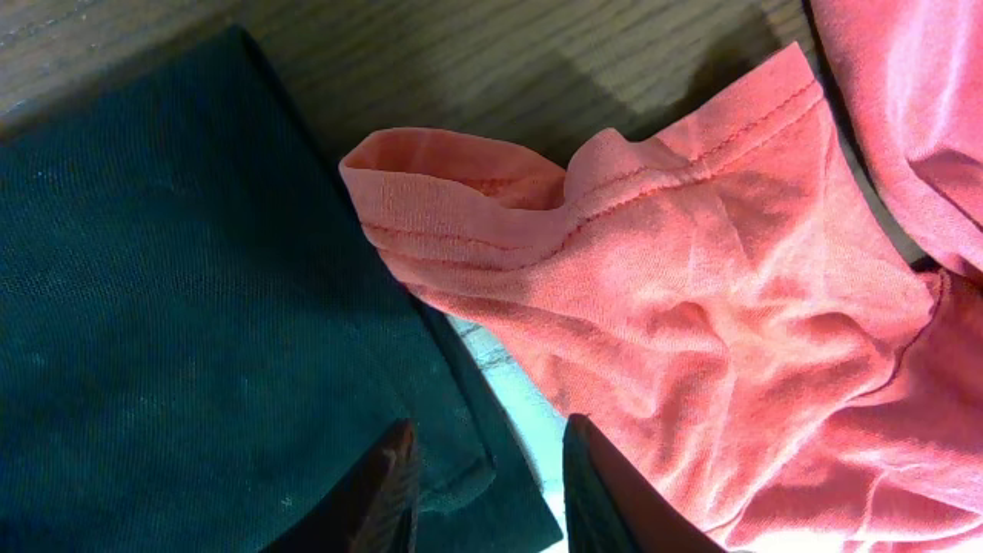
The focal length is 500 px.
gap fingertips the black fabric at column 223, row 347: 7.5 cm.
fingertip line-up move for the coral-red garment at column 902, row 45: 12.2 cm right, 7.2 cm up.
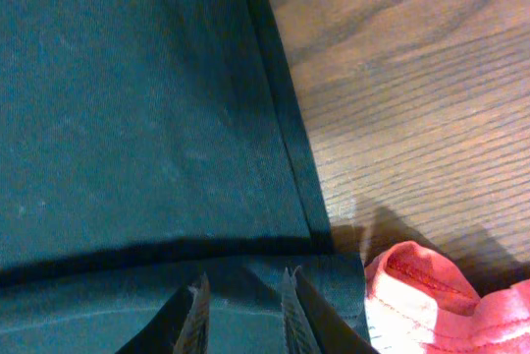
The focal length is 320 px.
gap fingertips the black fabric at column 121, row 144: 9.3 cm.
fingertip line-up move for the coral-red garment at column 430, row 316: 8.0 cm right, 3.9 cm down.
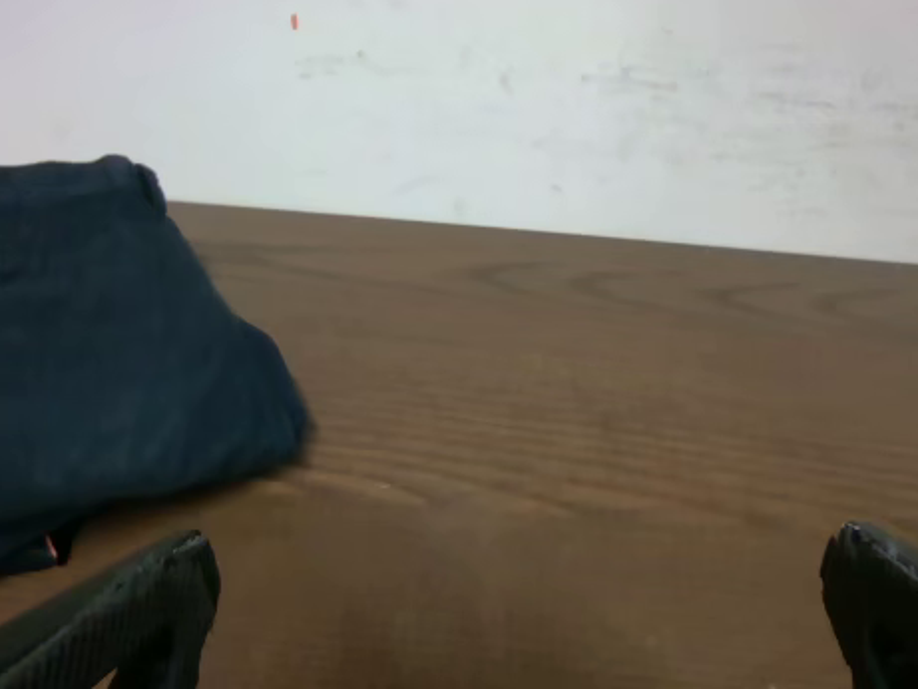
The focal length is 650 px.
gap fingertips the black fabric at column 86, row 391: 23.9 cm.
